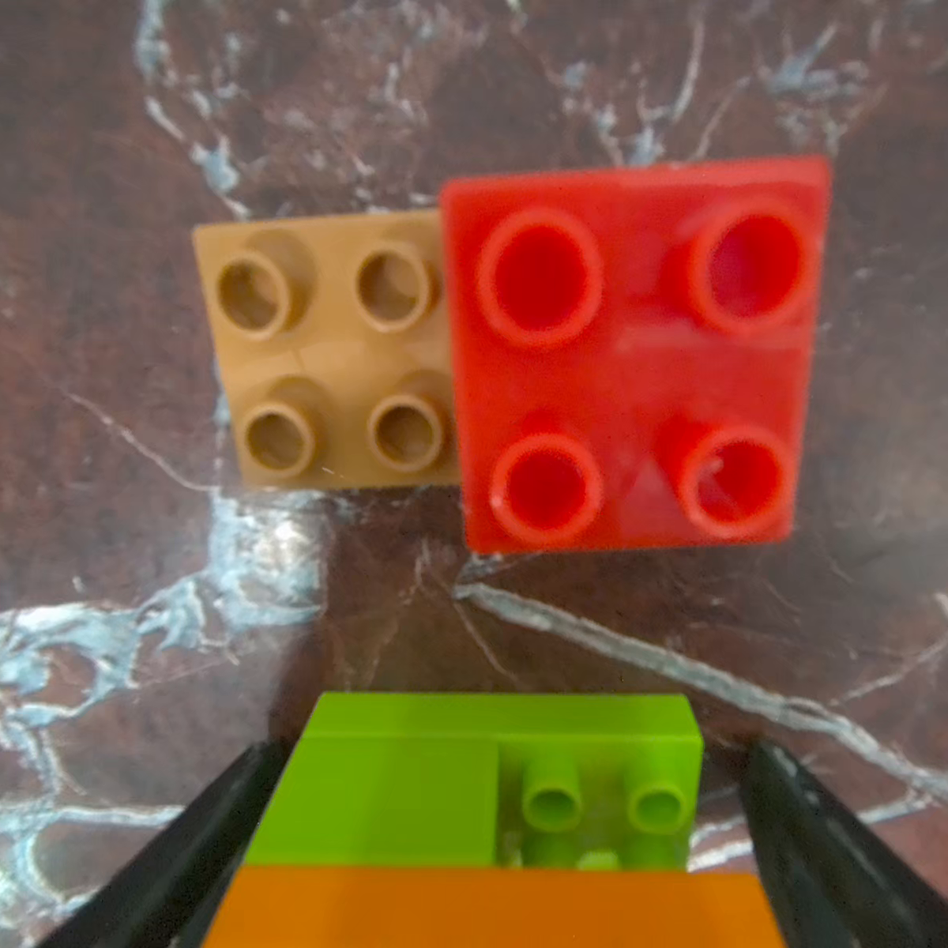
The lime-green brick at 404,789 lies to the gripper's left.
